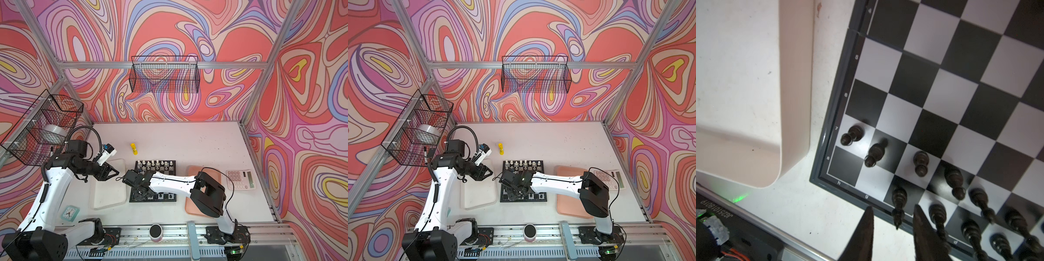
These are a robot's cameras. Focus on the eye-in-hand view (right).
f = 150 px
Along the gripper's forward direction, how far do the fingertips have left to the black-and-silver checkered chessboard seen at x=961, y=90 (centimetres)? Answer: 3.8 cm
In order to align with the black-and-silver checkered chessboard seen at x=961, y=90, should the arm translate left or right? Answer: right
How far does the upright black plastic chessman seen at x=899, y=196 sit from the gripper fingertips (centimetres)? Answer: 2.4 cm
